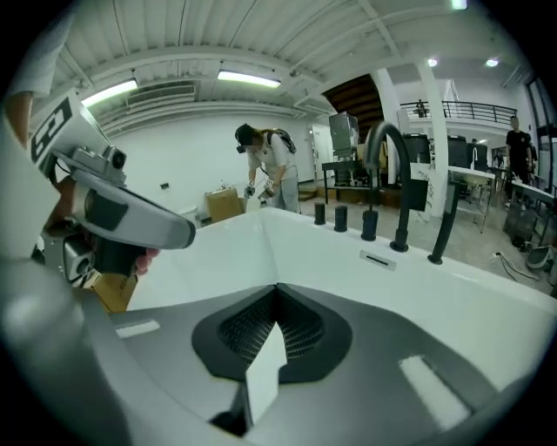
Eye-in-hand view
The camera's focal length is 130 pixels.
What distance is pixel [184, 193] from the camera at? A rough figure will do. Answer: 2.61 meters.
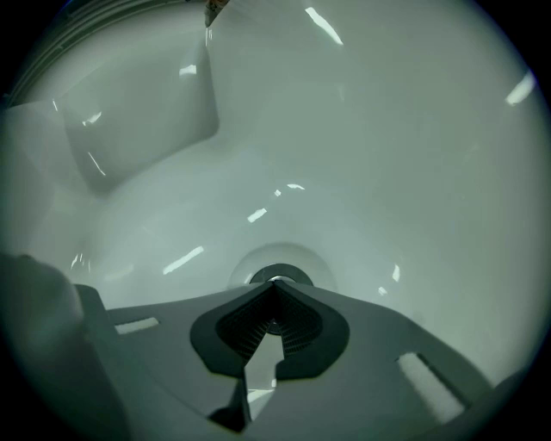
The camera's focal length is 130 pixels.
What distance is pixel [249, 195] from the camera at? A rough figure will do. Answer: 0.37 meters.
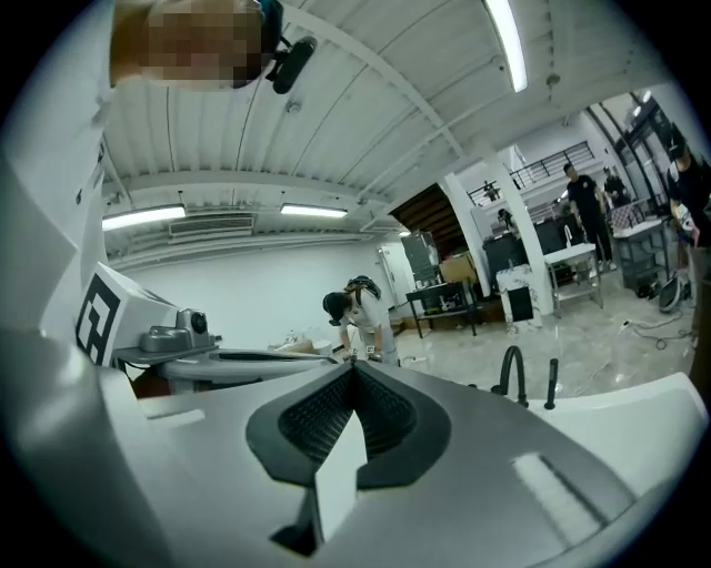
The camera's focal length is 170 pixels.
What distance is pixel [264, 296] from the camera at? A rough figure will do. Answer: 3.00 meters.
